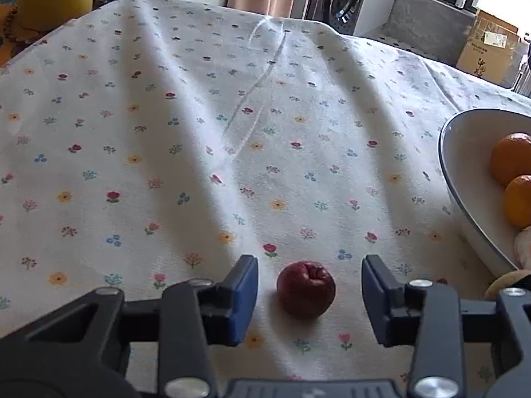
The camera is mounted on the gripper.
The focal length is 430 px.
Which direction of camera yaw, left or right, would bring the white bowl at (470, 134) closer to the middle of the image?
Right.
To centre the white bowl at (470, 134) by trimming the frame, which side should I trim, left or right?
Left.
